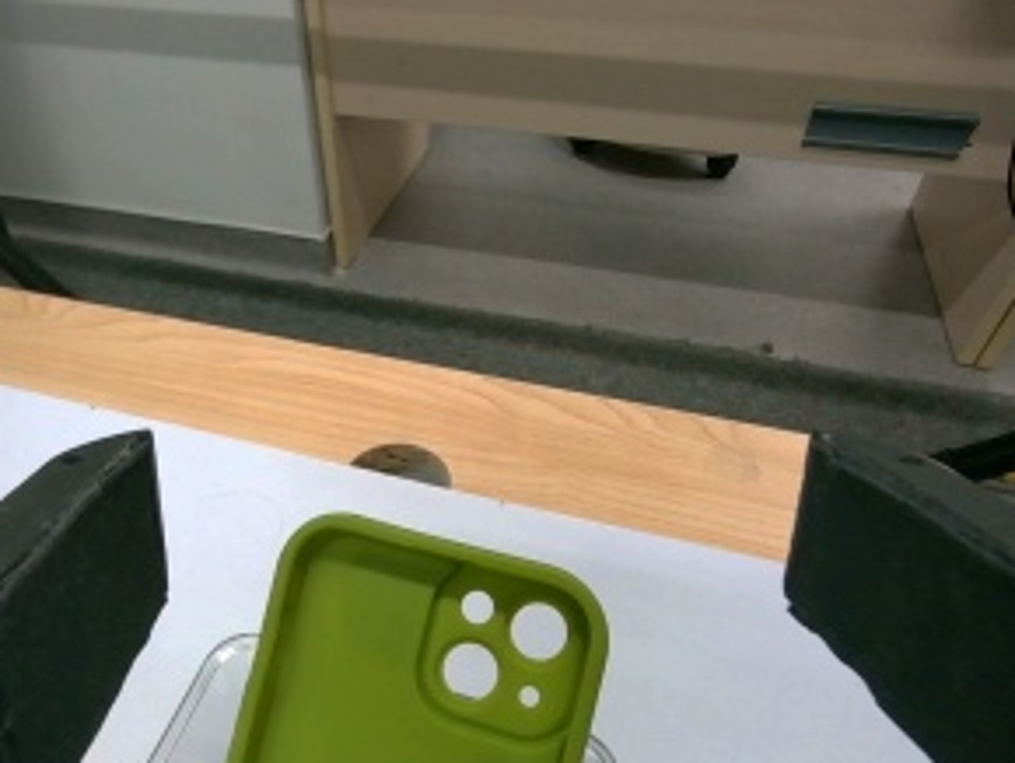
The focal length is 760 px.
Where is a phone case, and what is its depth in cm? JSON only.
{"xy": [411, 729], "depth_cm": 17.2}
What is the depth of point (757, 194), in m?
1.771
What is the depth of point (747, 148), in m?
1.178
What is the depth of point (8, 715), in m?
0.065
